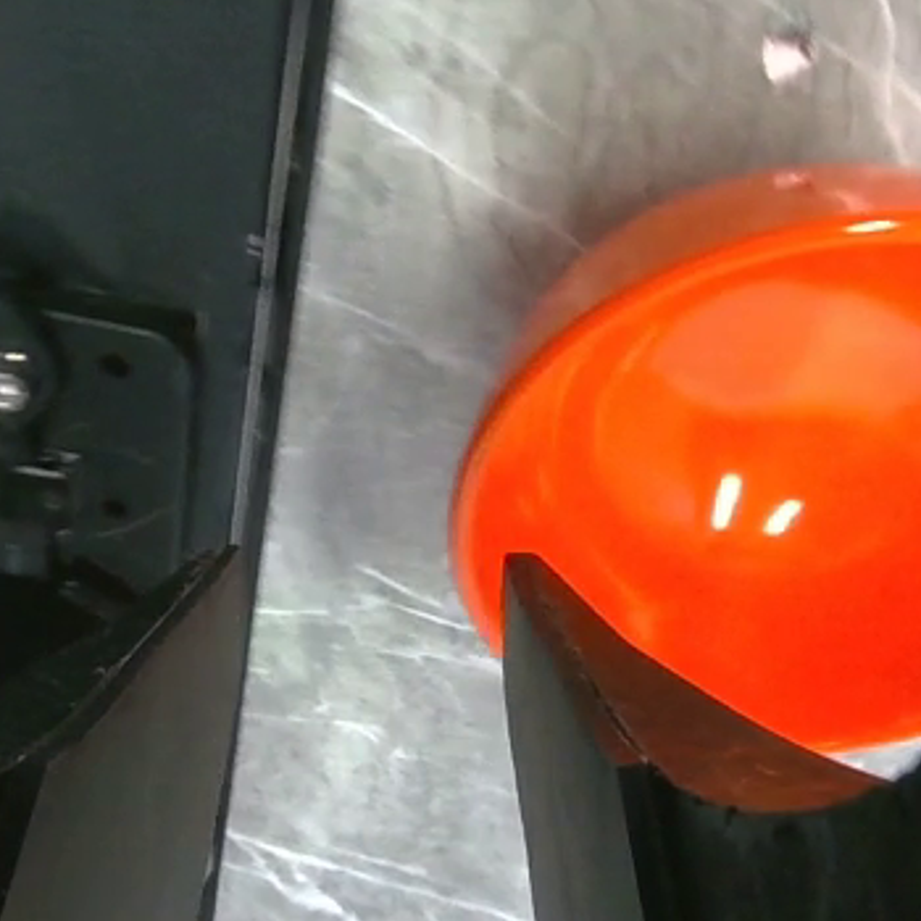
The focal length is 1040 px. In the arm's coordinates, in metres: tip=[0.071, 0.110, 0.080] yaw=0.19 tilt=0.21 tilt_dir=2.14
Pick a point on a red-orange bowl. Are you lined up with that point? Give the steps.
Red-orange bowl: pixel (859, 448)
Going straight down, the gripper lands at: (410, 308)
Gap right in the picture ≈ 0.086 m
Gap up in the picture ≈ -0.014 m
Picture right, in the arm's axes = (cos(yaw), sin(yaw)) = (cos(0.19), sin(0.19)) = (0.982, 0.189)
Picture up, in the arm's axes = (-sin(yaw), cos(yaw)) = (-0.189, 0.982)
Move = gap right × picture right + gap up × picture up = 0.086 × (0.982, 0.189) + (-0.014) × (-0.189, 0.982) = (0.087, 0.003) m
New position = tip + move = (0.071, 0.110) + (0.087, 0.003) = (0.158, 0.113) m
Distance to move = √(0.087² + 0.003²) = 0.087 m
Lined up (within 0.02 m)? 0.087 ≥ 0.02, so no
